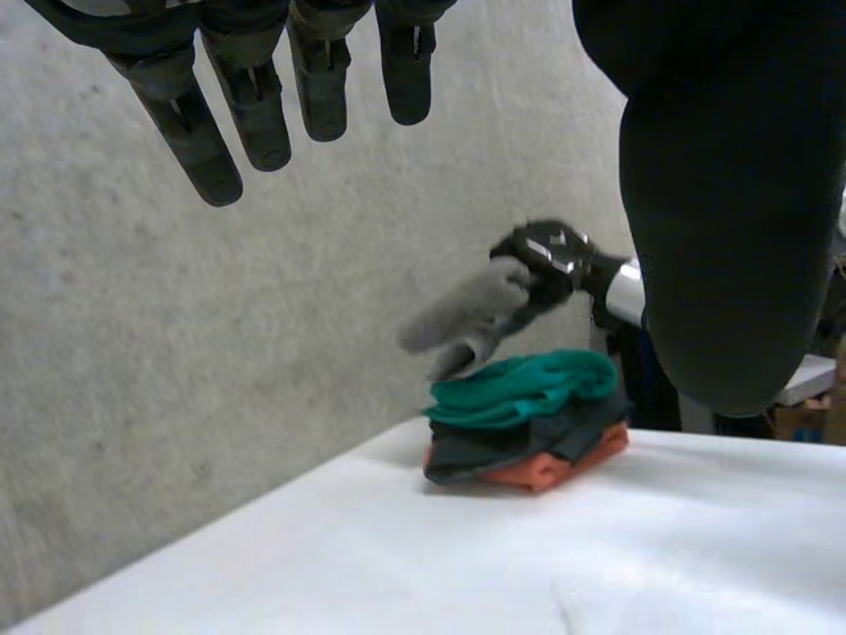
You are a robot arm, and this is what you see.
Work out how far the teal cloth at column 518, row 389 is from the camera's viewpoint. Use centimetres. Number only. Answer: 60.9
What length does the teal cloth at column 518, row 389 have, in centimetres? Number only. Answer: 24.9
